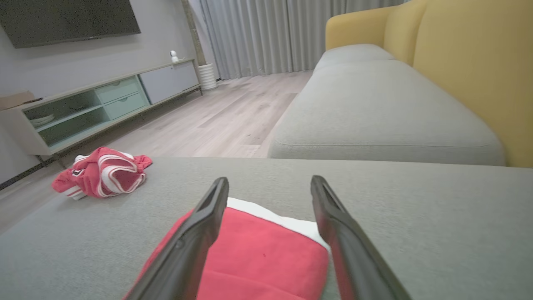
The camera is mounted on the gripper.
Compared with the left side of the image, does the right side show more or less of the grey cushion located at <371, 113>? -> more
Taking x to grow rightward, would the offset dx = x_object - x_centre for the garment located at <106, 174> be negative or positive? -> negative
